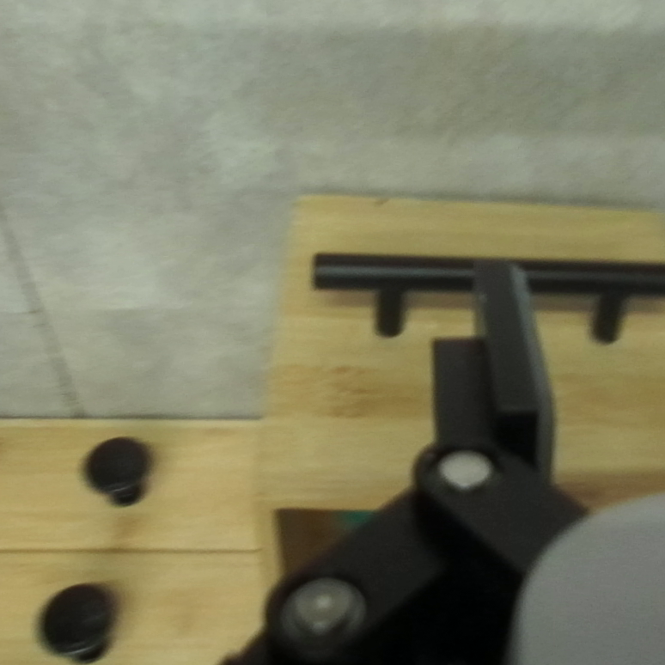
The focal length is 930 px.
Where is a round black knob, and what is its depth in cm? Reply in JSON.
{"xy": [117, 463], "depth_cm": 44.0}
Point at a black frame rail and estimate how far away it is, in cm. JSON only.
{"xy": [392, 276], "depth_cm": 31.1}
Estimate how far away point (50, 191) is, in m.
0.39
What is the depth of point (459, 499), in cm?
10.2
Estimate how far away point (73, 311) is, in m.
0.44
